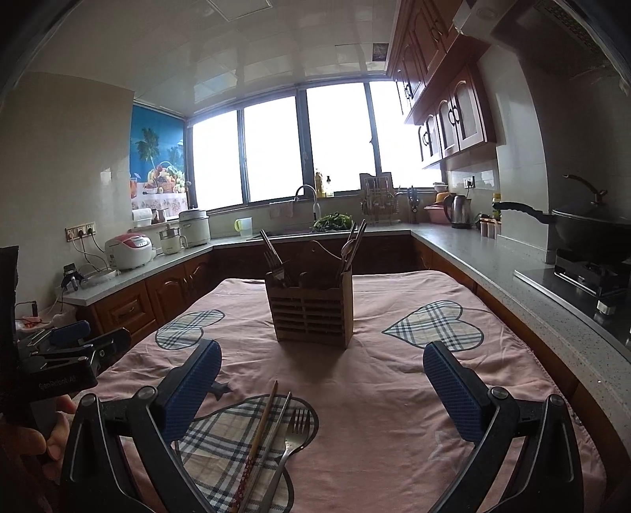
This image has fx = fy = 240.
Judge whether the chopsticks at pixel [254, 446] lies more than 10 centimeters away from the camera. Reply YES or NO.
YES

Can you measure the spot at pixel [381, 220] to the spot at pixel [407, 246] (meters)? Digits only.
0.454

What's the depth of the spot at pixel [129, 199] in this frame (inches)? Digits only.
55.1

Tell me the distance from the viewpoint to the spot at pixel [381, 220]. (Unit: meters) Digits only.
1.867

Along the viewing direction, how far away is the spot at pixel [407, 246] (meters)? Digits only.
1.493

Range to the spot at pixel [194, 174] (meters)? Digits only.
2.345

